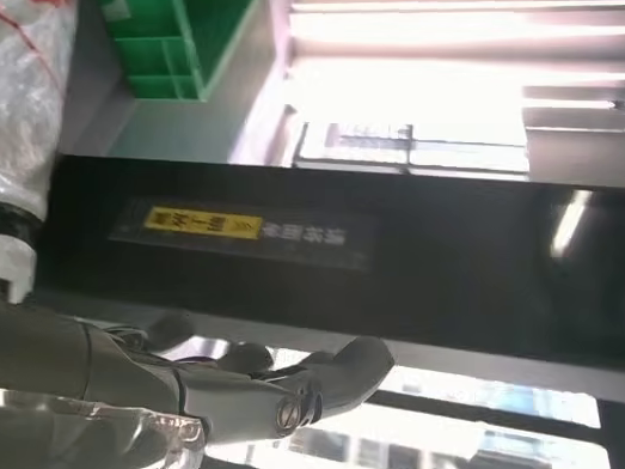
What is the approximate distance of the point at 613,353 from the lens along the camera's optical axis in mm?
312

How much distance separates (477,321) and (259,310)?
0.461 feet

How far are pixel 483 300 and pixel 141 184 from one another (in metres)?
0.288

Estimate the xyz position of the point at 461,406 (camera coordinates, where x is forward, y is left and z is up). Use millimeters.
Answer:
(2562, -706, -820)

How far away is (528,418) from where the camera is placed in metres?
2.500

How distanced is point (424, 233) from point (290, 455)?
2.386 m

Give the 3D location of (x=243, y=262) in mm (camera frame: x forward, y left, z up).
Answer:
(381, 52, -21)

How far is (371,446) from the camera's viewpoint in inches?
98.22

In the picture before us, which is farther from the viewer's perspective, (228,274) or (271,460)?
(271,460)

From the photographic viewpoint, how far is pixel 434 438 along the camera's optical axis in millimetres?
2490

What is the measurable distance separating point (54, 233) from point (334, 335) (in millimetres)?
249

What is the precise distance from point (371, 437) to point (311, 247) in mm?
2361

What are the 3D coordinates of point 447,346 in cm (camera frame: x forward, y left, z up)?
(33.0, -8.2, -6.9)

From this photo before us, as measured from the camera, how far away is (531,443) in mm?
2432

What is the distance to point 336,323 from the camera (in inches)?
13.67

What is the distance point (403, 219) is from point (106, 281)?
22.8cm

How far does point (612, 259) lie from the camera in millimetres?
347

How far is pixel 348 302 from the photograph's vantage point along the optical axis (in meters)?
0.357

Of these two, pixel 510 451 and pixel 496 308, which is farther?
pixel 510 451

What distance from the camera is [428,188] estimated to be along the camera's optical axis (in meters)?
0.407

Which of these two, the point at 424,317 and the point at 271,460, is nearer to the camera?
the point at 424,317
